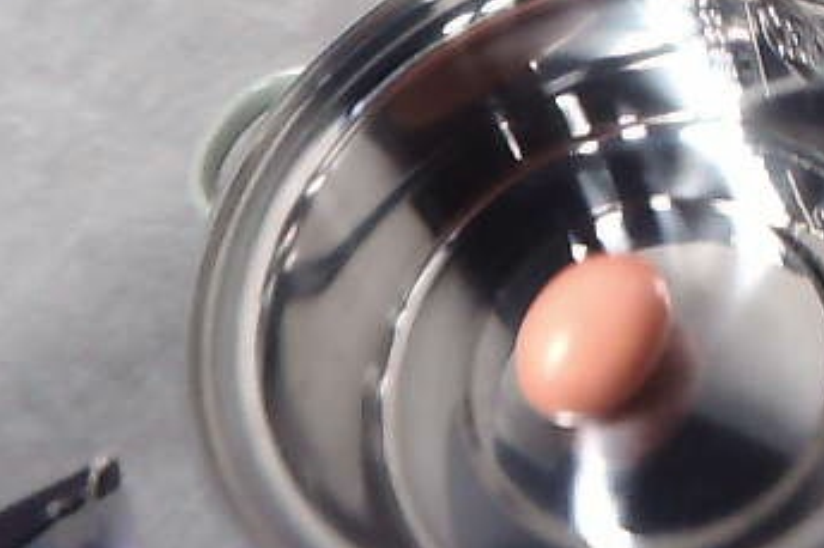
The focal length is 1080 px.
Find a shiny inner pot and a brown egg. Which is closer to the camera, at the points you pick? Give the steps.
Shiny inner pot: pixel (695, 118), depth: about 35.7 cm
Brown egg: pixel (595, 331), depth: about 32.4 cm
Comparison: 32.4 < 35.7
Closer to the camera: brown egg
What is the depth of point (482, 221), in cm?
38.2
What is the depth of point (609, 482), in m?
0.360
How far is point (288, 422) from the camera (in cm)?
31.9
